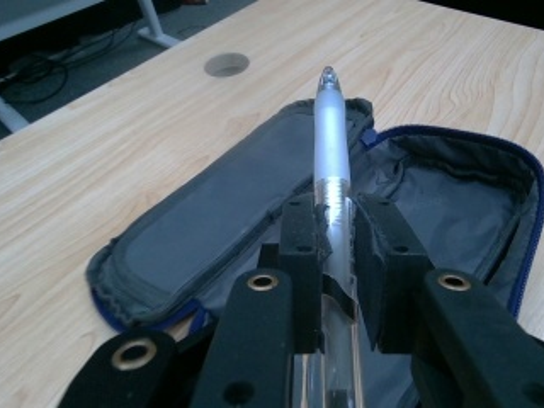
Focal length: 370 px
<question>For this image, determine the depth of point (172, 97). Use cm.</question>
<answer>38.1</answer>
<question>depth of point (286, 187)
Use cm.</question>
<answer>24.3</answer>
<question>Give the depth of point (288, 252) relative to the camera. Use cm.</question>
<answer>7.9</answer>
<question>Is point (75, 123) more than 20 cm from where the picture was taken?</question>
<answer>yes</answer>
